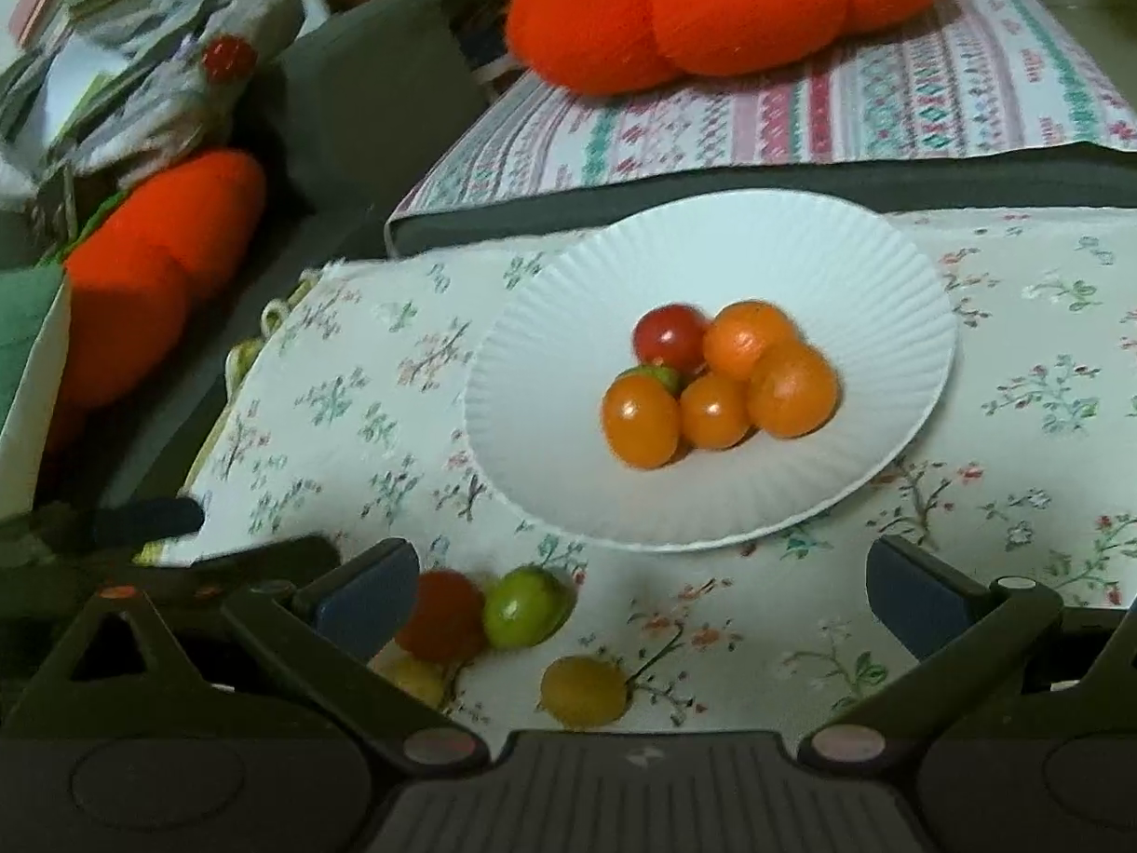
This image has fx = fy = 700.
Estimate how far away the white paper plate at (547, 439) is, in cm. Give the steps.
Real size ≈ 20.6 cm
Opposite edges: (471, 458), (943, 287)
Apparent size = √((943 − 471)² + (458 − 287)²) = 502 px
Depth = focal length × real size / apparent size = 700 × 20.6 / 502 = 28.7 cm
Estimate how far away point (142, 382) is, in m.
0.449
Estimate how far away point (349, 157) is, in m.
0.575
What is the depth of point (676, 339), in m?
0.305
